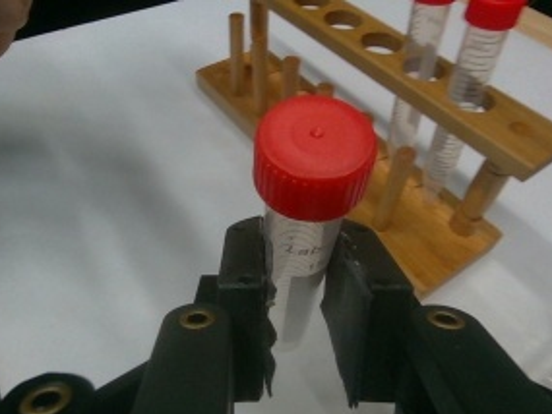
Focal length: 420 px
Can I get the width of the red cap near (314, 132)? (in cm) Tell me briefly. Around 1.8cm, I'd say.
Is the light wooden test-tube rack nearer to the camera than the red cap near (314, 132), or the other way round? Tell me briefly. Closer: the red cap
